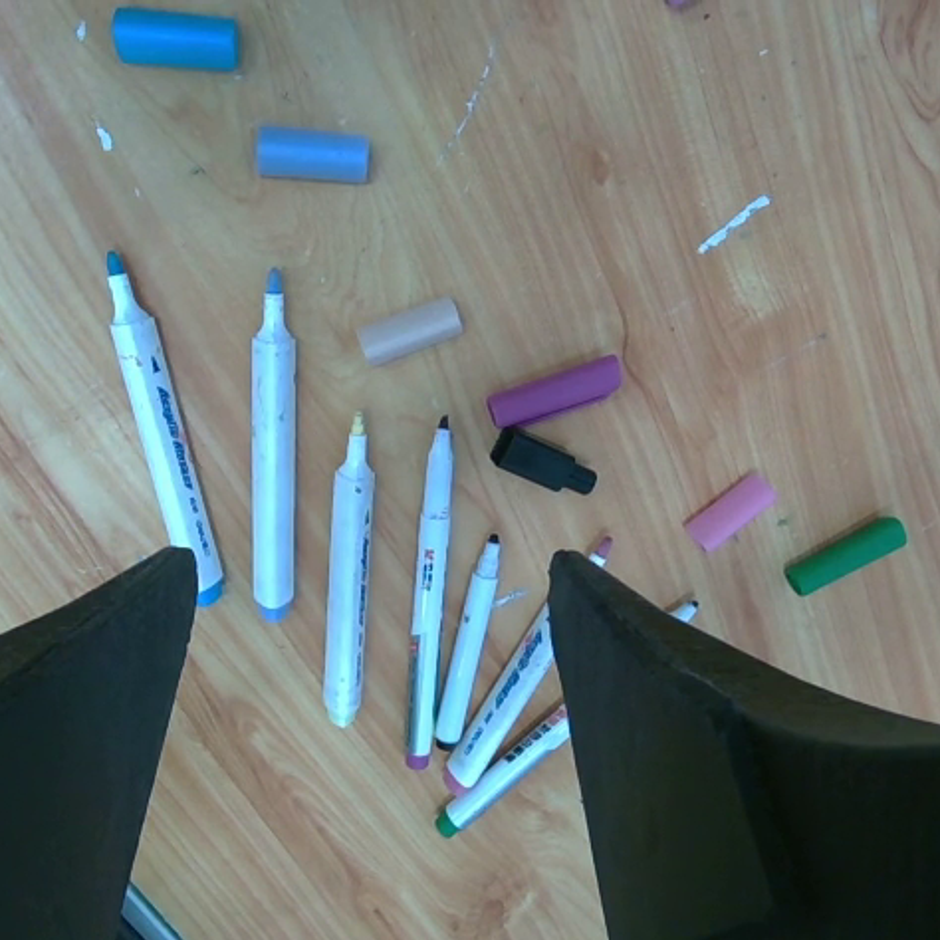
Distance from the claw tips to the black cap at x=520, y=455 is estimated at 4.2 inches.
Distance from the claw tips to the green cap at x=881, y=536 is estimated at 8.5 inches.
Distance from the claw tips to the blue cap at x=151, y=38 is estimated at 5.9 inches.
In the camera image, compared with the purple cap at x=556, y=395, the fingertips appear lower.
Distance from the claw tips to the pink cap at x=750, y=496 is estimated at 6.7 inches.
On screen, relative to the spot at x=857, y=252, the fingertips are lower.
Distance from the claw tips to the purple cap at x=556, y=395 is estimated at 4.5 inches.
